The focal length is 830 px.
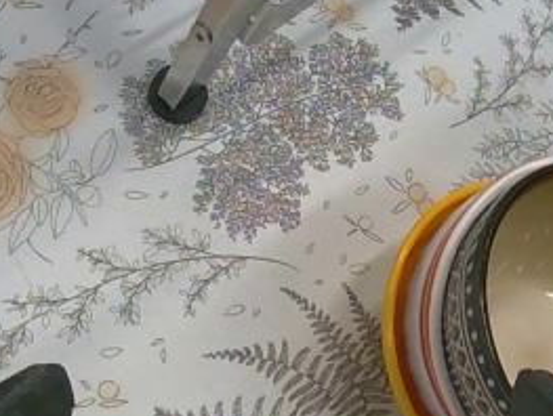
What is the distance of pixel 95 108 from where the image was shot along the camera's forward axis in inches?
13.01

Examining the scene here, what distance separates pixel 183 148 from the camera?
0.34 m

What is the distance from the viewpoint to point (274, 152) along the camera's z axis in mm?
354

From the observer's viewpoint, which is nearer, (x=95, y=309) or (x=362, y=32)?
(x=95, y=309)

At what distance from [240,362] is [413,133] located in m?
0.14

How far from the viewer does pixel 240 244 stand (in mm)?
336

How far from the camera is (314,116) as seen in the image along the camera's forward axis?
0.37m

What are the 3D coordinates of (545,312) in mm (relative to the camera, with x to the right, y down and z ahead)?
(101, 39, 305)

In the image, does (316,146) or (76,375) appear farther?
(316,146)

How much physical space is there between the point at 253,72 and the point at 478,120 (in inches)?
4.49

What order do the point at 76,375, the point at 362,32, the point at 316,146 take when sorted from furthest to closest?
the point at 362,32, the point at 316,146, the point at 76,375

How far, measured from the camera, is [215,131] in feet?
1.14

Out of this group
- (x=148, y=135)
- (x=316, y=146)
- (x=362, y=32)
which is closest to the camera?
(x=148, y=135)

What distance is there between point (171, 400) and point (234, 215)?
0.08 metres

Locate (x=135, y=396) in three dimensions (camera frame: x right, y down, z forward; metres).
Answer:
(-0.052, 0.070, 0.303)

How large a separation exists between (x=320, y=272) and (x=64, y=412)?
0.674 feet

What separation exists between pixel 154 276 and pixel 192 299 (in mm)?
17

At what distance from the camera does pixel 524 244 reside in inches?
11.21

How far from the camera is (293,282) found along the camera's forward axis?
0.34m

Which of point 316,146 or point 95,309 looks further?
point 316,146

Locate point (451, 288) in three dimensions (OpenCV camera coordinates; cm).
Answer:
(5.6, 2.6, 26.3)

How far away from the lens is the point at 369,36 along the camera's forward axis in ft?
1.28

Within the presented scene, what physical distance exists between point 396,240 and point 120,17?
0.15m
